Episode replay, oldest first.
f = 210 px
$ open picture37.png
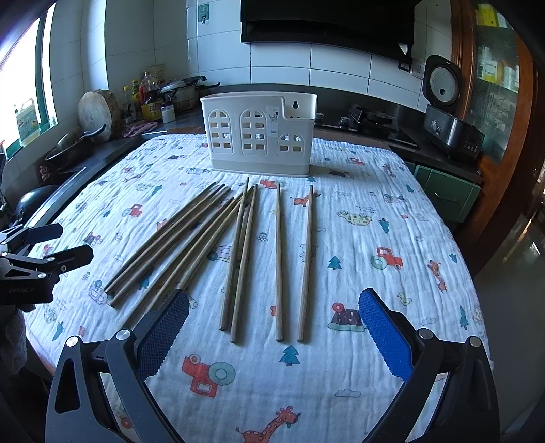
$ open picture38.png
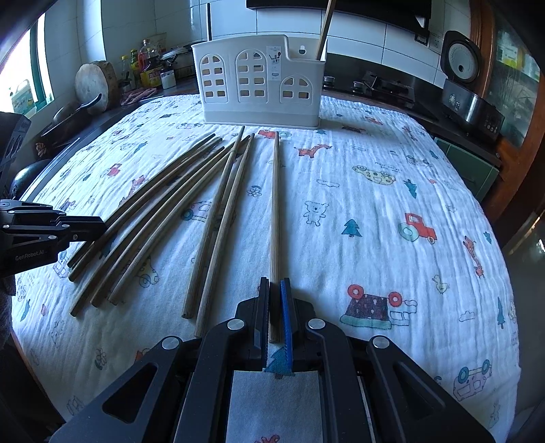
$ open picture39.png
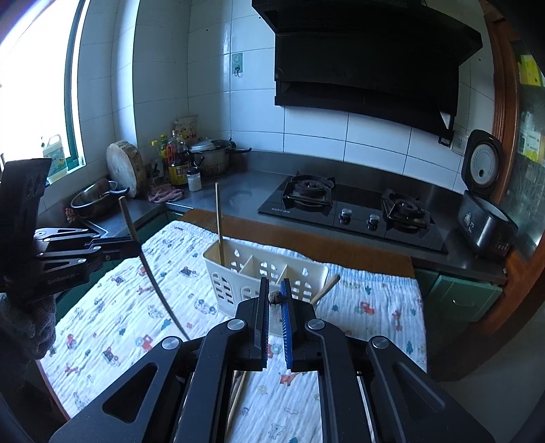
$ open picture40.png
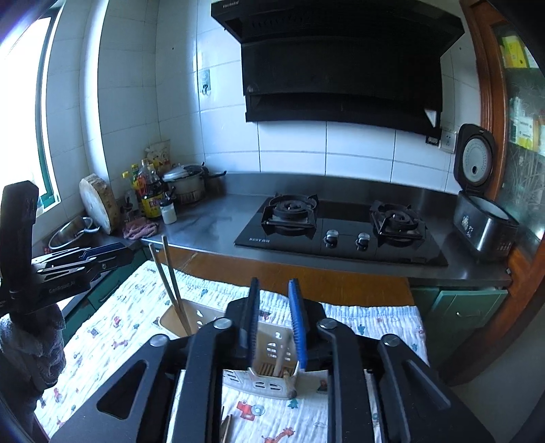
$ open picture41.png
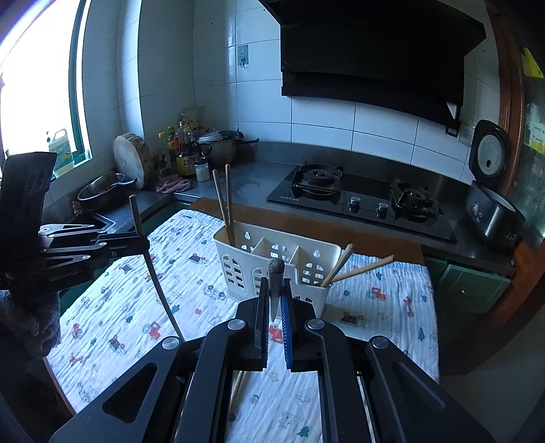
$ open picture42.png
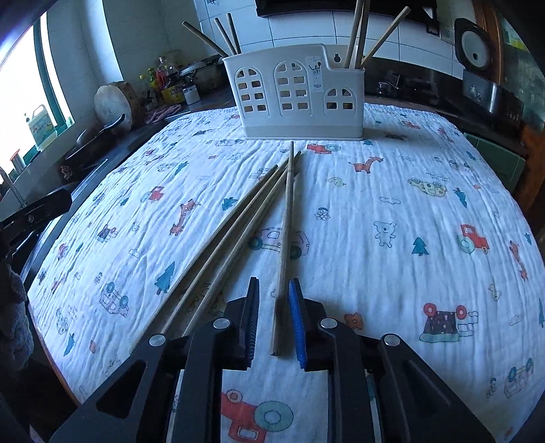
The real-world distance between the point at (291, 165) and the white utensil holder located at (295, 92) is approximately 11.5 centimeters.
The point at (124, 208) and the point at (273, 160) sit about 23.0 centimeters from each other.
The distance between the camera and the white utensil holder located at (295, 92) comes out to 23.6 centimeters.
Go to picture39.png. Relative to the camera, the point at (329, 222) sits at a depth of 73.2 centimeters.
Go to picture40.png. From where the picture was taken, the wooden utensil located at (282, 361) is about 28.0 centimeters away.
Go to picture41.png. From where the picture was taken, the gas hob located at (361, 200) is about 77.6 centimeters away.
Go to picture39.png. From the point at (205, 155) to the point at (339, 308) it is 96.9 centimeters.
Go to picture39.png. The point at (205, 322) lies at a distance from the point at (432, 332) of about 93.4 centimeters.
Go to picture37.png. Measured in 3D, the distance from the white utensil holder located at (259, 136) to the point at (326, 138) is 29.2 centimeters.
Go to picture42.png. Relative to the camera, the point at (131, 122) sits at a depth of 70.0 centimeters.
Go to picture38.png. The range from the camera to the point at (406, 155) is 25.1 centimeters.
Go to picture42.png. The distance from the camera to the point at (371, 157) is 23.0 centimeters.
